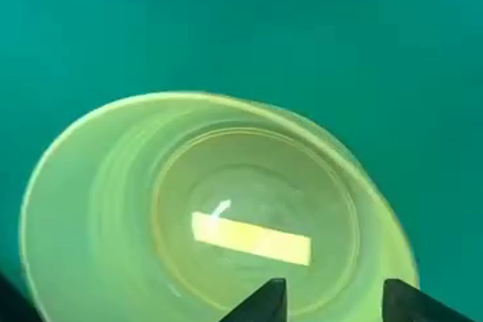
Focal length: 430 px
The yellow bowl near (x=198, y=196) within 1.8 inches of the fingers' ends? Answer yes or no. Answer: No
